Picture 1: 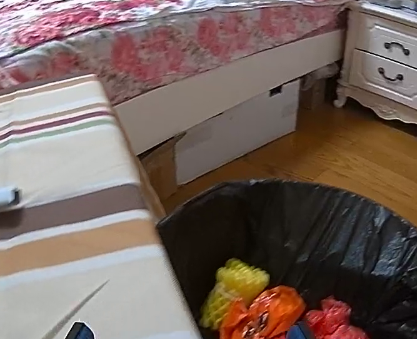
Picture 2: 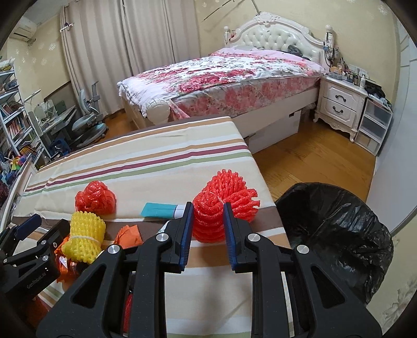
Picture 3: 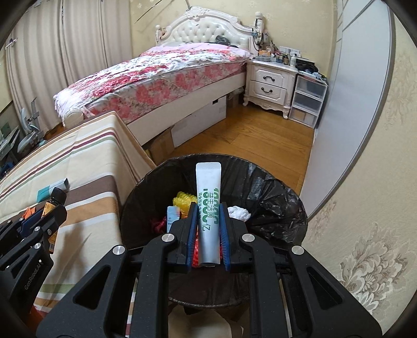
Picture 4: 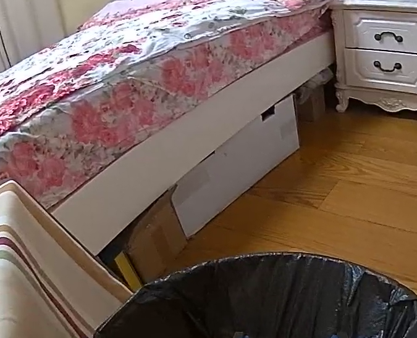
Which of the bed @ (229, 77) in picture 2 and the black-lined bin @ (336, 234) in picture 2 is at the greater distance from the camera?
The bed, it's more distant.
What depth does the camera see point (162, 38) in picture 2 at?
That's 2092 mm.
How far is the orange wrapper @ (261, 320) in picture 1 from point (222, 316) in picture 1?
The distance is about 41 mm.
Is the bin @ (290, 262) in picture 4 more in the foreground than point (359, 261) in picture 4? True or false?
true
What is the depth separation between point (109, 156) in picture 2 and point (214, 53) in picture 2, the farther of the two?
by 1721 mm
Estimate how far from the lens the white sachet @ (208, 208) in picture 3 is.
Roughly 118 mm.
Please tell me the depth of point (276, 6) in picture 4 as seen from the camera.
It's about 1280 mm away.
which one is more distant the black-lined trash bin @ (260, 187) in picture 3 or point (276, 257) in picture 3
The black-lined trash bin @ (260, 187) in picture 3, by depth.
